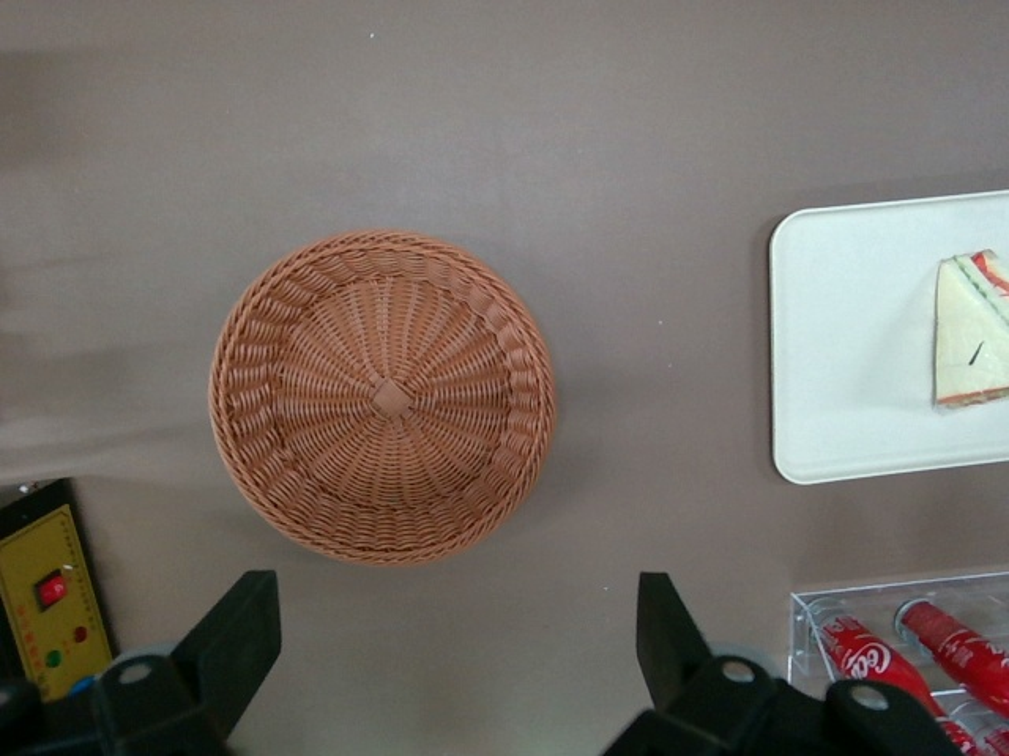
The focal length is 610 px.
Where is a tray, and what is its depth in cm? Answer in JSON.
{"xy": [852, 348], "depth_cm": 59.0}
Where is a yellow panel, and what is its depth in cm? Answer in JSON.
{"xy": [48, 592], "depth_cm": 51.9}
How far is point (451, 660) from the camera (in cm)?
62.9
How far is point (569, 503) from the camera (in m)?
0.60
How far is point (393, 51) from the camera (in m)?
0.52
